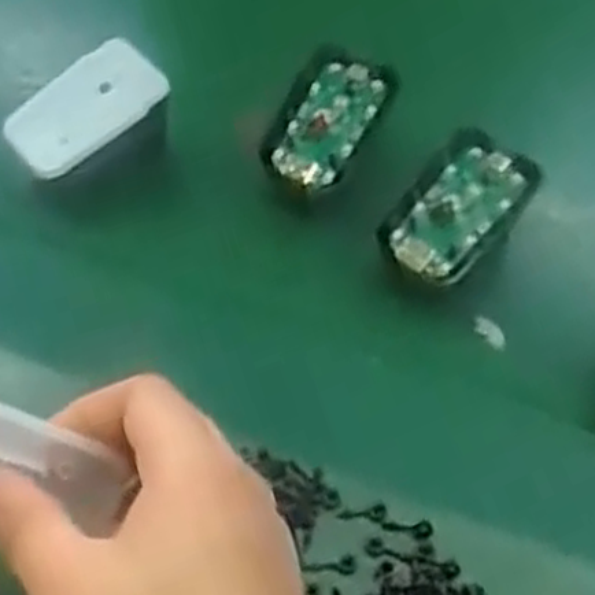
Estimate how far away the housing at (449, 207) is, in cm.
45.2
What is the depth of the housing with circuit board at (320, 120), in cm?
47.8
